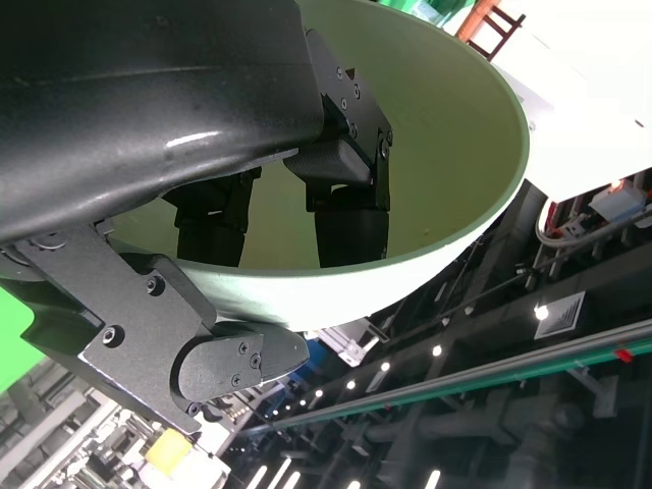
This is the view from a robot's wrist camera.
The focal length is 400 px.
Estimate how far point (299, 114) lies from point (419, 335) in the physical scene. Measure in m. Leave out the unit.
5.14
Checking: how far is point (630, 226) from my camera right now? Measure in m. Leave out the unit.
3.27
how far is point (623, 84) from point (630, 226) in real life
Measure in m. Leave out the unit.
2.26
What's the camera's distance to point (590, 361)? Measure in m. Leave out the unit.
2.34
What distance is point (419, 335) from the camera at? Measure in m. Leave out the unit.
4.98
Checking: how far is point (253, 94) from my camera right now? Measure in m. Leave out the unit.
0.08
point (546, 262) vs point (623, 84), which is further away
point (546, 262)
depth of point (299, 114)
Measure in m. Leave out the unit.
0.09
